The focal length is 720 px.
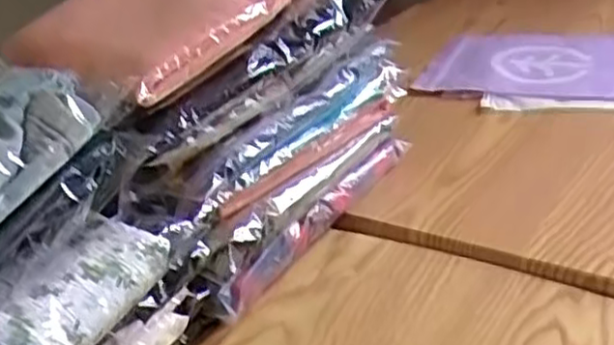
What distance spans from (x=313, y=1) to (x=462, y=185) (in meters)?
0.23

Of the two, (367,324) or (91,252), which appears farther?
(367,324)

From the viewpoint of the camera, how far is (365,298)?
0.54 m

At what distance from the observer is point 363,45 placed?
0.63m

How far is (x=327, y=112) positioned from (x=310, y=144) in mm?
33

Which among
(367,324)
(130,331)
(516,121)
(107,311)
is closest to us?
(107,311)

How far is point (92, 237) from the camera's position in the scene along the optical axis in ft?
1.45

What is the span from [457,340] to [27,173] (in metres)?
0.29

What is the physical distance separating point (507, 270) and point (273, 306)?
181mm

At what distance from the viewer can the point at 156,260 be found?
0.44 meters

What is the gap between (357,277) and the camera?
1.854ft

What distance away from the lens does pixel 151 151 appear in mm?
456

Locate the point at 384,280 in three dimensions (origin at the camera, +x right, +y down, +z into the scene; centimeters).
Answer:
(6.0, 8.4, 55.7)

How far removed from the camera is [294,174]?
581 millimetres

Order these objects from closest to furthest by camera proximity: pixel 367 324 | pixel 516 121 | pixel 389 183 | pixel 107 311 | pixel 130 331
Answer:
1. pixel 107 311
2. pixel 130 331
3. pixel 367 324
4. pixel 389 183
5. pixel 516 121

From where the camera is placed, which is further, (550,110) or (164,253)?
(550,110)

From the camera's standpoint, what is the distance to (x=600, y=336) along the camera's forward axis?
0.47 meters

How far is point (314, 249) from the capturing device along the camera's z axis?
61.0 centimetres

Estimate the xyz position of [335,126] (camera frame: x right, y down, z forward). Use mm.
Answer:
(24, -39, 597)

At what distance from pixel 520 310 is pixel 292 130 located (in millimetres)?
211

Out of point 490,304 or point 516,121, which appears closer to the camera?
point 490,304

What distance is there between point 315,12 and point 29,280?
298 millimetres

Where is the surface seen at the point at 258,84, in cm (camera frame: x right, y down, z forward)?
(-3.5, -6.5, 53.1)
